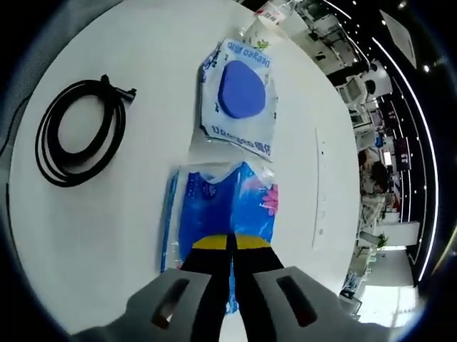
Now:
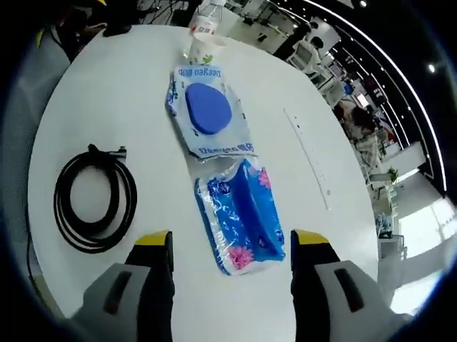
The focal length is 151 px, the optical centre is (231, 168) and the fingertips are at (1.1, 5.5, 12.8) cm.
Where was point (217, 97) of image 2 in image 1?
[255, 85]
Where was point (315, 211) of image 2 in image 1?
[301, 245]
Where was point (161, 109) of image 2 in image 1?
[194, 70]
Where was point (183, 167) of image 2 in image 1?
[187, 137]
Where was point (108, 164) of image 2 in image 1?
[110, 100]
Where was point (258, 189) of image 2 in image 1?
[254, 208]
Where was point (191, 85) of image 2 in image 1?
[234, 61]
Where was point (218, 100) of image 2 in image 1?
[255, 88]
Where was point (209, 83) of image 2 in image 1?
[254, 67]
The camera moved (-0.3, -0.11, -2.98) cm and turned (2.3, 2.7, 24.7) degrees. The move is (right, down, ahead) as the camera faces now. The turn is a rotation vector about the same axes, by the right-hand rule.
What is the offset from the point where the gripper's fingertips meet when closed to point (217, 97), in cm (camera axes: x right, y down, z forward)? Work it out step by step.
In image 1: (255, 85)
Lens distortion: too large to triangulate
Estimated depth ≈ 24.9 cm
Right of the camera ≈ -2.5 cm
Down from the camera ≈ -12.6 cm
Offset = (right, down, depth) − fingertips = (-2.5, -12.6, 24.9) − (1.1, 5.5, 12.8) = (-3.6, -18.1, 12.1) cm
Is that point where the fingertips would close? no
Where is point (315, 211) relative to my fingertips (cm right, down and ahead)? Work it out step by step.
In image 1: (301, 245)
Lens distortion: too large to triangulate
Estimated depth ≈ 28.0 cm
Right of the camera ≈ 18.2 cm
Down from the camera ≈ 9.4 cm
Offset = (right, down, depth) − fingertips = (18.2, 9.4, 28.0) − (1.1, 5.5, 12.8) = (17.1, 3.9, 15.2) cm
Is that point where the fingertips would close? no
